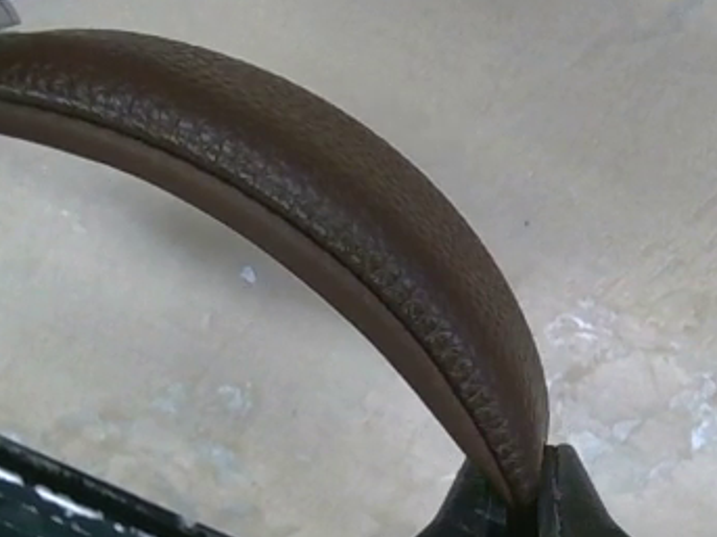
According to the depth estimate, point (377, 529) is thirty-three centimetres from the camera.
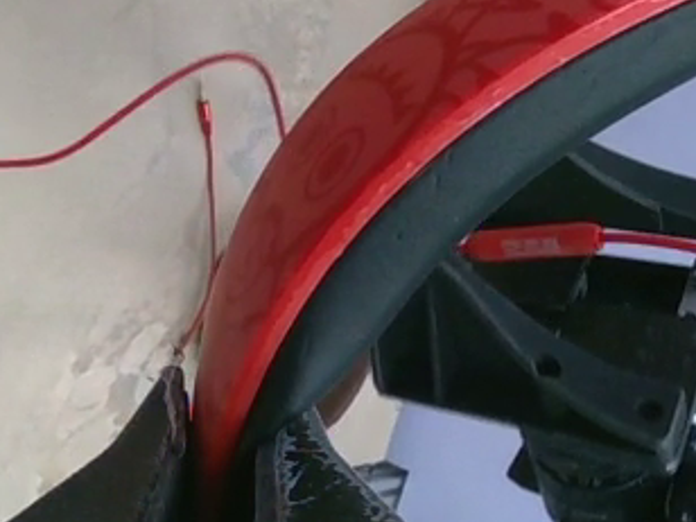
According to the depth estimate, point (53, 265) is fifty-four centimetres from the camera.
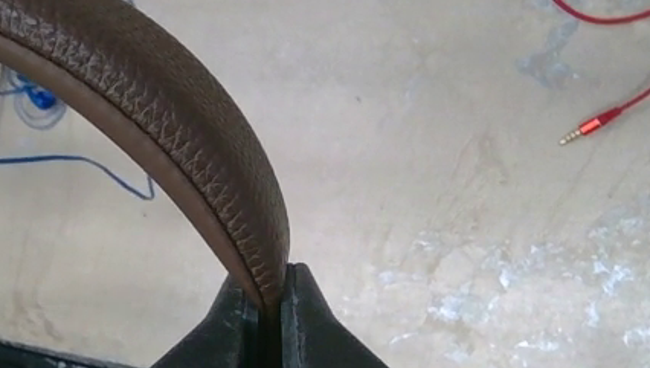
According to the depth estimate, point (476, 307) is forty-four centimetres from the camera.
